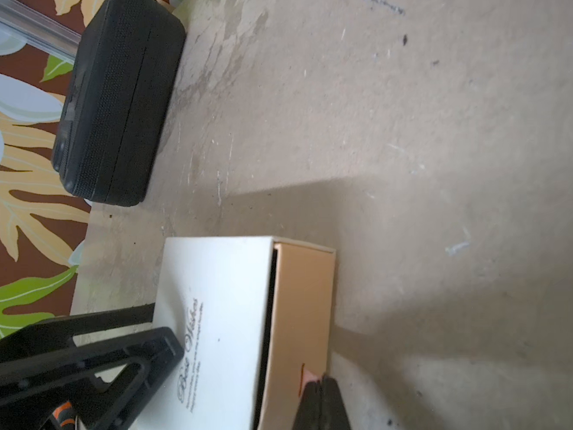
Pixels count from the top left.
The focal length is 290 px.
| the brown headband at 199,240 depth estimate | brown headband not visible |
